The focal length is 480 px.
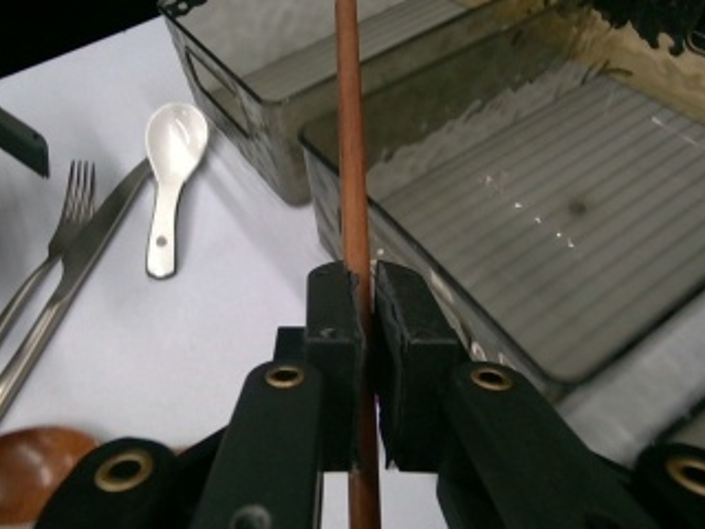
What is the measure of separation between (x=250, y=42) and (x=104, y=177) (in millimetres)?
151

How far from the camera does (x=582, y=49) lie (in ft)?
1.033

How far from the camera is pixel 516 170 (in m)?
0.300

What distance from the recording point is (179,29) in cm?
28.3

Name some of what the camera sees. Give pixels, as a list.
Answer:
- brown chopstick (349, 133)

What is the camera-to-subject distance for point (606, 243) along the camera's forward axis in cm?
26.4

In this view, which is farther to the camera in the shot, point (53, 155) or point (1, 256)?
point (53, 155)

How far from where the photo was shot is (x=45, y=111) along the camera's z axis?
0.374m

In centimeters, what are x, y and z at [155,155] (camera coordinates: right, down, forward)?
(-13.3, -7.4, 31.2)

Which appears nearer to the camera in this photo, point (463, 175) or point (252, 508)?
point (252, 508)

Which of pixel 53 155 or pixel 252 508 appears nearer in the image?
pixel 252 508

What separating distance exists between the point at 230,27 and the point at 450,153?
0.622 feet

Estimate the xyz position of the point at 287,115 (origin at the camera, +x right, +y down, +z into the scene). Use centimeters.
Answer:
(-3.3, -7.4, 23.7)

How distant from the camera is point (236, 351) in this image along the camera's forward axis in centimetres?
23.9

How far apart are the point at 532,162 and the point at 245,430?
28.7cm

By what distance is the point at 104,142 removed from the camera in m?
0.344

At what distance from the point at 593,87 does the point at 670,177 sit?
0.297 feet

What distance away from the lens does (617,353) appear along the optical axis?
14.8 centimetres
